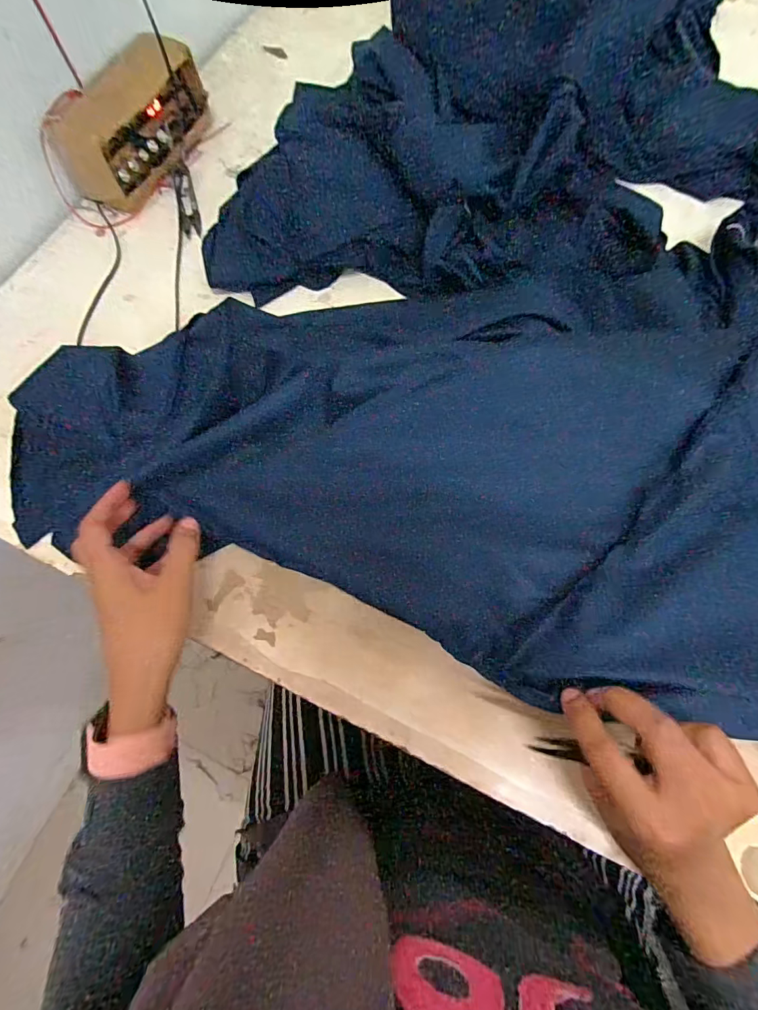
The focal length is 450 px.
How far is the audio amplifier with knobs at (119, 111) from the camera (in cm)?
52.3
